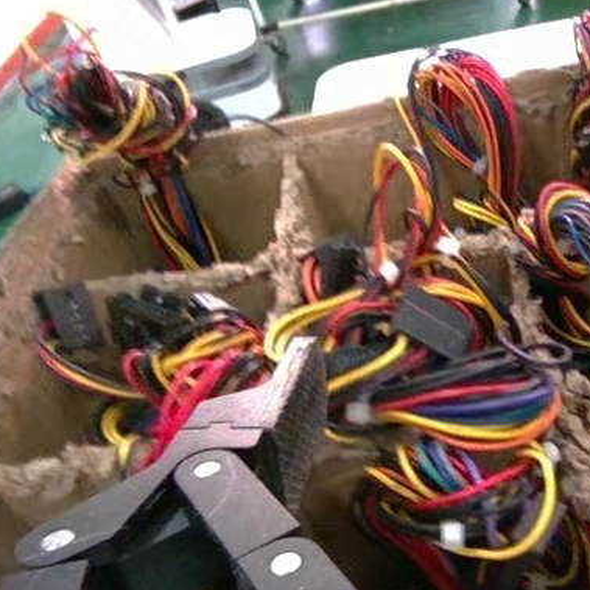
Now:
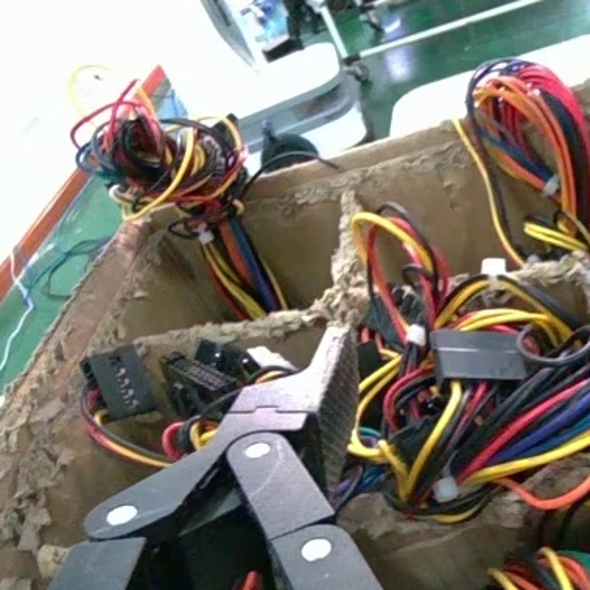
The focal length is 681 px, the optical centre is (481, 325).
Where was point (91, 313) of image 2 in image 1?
[29, 253]
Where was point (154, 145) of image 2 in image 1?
[109, 95]
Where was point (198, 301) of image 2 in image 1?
[131, 250]
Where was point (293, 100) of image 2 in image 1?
[206, 65]
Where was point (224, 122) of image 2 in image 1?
[174, 79]
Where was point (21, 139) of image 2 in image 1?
out of view
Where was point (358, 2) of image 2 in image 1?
out of view
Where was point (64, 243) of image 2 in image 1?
out of view
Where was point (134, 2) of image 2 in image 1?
out of view
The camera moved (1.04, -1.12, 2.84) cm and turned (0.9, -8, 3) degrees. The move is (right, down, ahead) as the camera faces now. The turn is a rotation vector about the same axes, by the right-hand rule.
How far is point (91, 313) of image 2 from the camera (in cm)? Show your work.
In image 1: (29, 253)
Lens distortion: small
Without the rotation = (29, 253) rotated by (-0.9, 8, -3) degrees = (153, 288)
Disparity in x = 153 - 91 = 62 px
Pixels from centre = 153 - 481 = -328 px
Depth = (focal length * move right - pixels from centre * move ahead) / disparity = (681 * 1.04 - (-328) * 2.84) / 62 = (708.24 - (-931.52)) / 62 = 1639.76 / 62 = 26.4 cm
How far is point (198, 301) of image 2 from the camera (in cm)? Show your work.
In image 1: (131, 250)
Lens distortion: small
Without the rotation = (131, 250) rotated by (-0.9, 8, -3) degrees = (241, 280)
Disparity in x = 241 - 198 = 43 px
Pixels from centre = 241 - 481 = -240 px
Depth = (focal length * move right - pixels from centre * move ahead) / disparity = (681 * 1.04 - (-240) * 2.84) / 43 = (708.24 - (-681.6)) / 43 = 1389.84 / 43 = 32.3 cm
